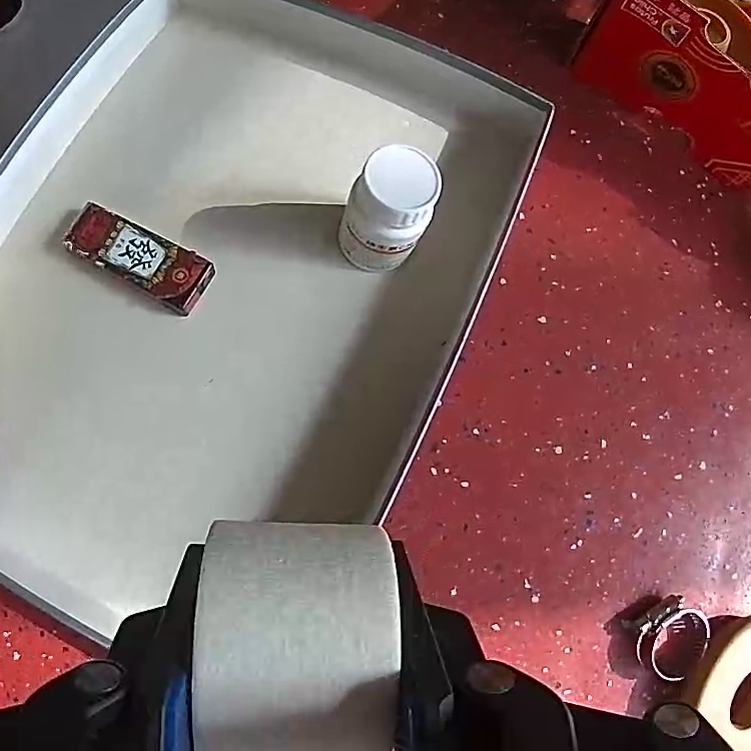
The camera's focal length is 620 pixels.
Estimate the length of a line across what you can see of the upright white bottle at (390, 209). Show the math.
Actual size ≈ 3.1 cm
Edge pixels: (351, 190), (427, 228)
Size in the image = √((427 − 351)² + (228 − 190)²) = 85 px
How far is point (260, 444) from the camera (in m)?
0.247
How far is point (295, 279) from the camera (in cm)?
25.9
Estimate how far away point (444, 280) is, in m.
0.260
